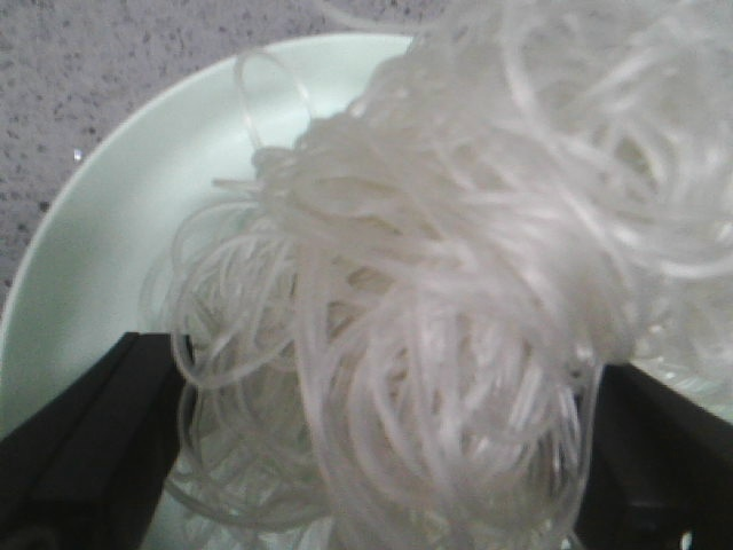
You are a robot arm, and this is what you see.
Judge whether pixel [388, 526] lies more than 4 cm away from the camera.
yes
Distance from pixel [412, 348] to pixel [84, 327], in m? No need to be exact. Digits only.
0.09
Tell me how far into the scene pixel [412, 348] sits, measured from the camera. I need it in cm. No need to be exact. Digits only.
9
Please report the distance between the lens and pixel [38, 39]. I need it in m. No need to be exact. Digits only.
0.17
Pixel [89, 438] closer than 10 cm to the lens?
yes
